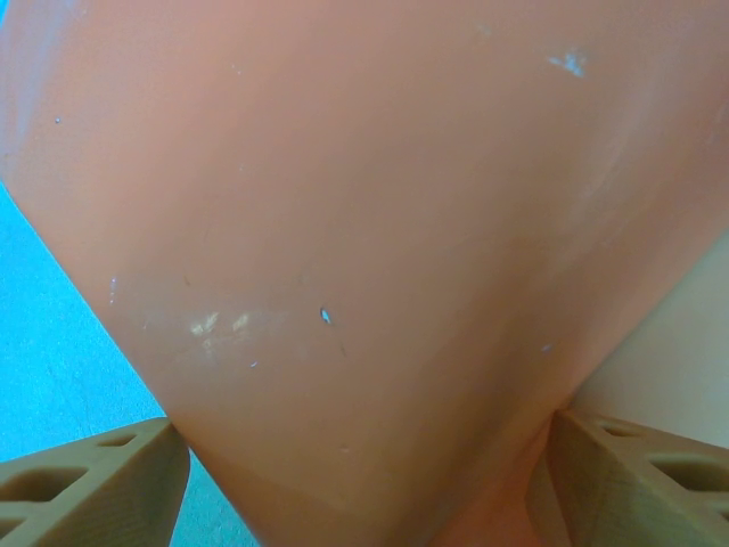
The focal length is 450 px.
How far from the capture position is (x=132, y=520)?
74 mm

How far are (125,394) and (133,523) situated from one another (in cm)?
14.9

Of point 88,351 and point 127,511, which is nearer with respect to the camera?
point 127,511

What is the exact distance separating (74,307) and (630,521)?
260 millimetres

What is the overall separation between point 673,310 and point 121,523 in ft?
0.39

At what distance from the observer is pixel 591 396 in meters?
0.11

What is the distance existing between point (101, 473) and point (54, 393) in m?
0.21

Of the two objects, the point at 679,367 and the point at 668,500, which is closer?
the point at 668,500

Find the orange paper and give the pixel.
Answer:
[365,228]

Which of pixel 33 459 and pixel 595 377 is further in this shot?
pixel 595 377

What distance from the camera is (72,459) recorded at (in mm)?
73

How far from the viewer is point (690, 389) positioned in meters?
0.10

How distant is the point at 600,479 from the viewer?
0.07 meters

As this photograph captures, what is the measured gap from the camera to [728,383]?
0.10 m

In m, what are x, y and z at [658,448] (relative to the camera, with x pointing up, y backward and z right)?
(-0.029, -0.072, 0.049)

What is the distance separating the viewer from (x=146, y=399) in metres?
0.20

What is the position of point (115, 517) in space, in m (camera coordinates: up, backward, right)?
(-0.039, -0.070, -0.039)

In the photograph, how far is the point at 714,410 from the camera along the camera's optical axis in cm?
9.8
